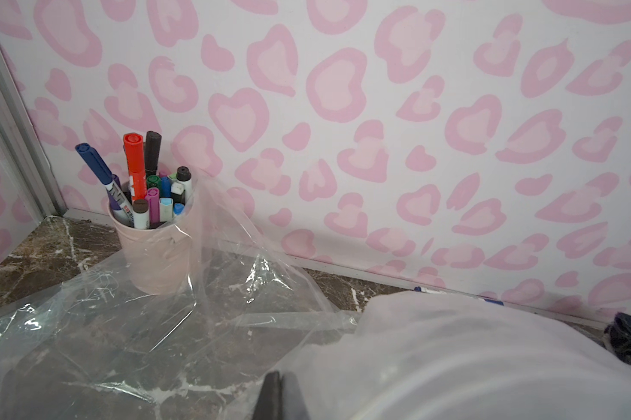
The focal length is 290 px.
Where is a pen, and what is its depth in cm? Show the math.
Pixel: (134, 155)
Edges: (132, 132), (137, 199)
Size in pixels = sqrt((137 - 132)^2 + (199 - 132)^2) = 67 px
True size ≈ 6.4 cm
Distance from the camera = focal length * true size / size in pixels = 290 * 6.4 / 67 = 27.7 cm
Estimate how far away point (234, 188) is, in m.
0.416
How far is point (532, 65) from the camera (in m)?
0.285
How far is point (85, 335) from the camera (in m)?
0.333
